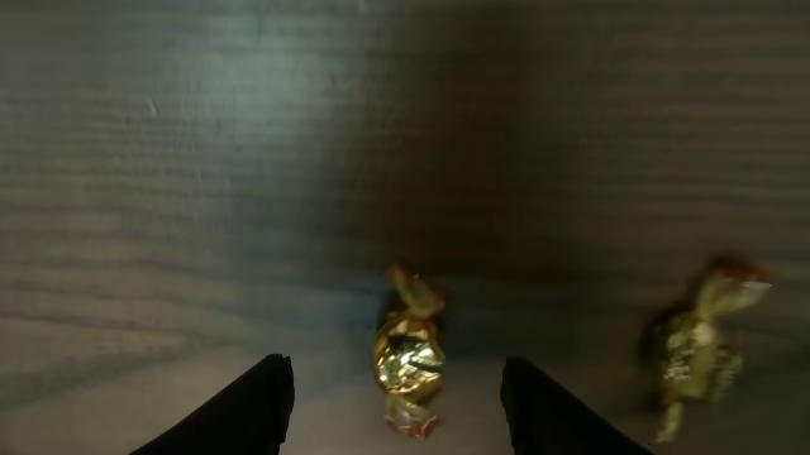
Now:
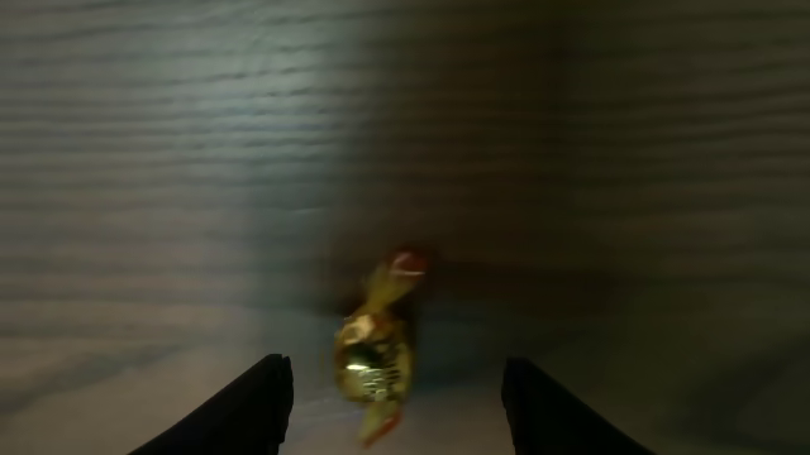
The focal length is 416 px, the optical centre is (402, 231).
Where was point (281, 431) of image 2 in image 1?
on the gripper
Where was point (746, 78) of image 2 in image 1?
out of view
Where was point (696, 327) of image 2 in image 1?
out of view
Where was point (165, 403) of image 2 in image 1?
[462, 388]
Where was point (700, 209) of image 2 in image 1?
out of view
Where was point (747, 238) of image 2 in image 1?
out of view
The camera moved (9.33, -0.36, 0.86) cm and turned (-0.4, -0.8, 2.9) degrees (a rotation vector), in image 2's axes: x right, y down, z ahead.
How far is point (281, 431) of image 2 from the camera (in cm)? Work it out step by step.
Same point in image 1: it moves with the camera, so can't triangulate
Estimated depth ≈ 9.1 cm
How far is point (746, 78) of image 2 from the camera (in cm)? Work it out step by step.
Same point in image 1: out of view, so can't triangulate
Estimated depth ≈ 9.4 cm
